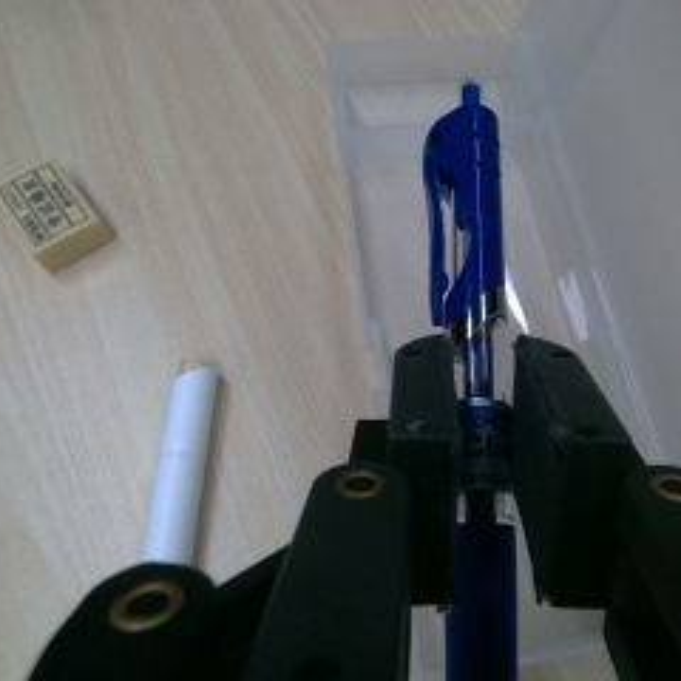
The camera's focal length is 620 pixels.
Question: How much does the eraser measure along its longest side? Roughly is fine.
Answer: 3 cm.

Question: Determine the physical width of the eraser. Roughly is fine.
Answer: 2 cm.

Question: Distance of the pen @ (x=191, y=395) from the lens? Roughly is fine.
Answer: 17 cm.

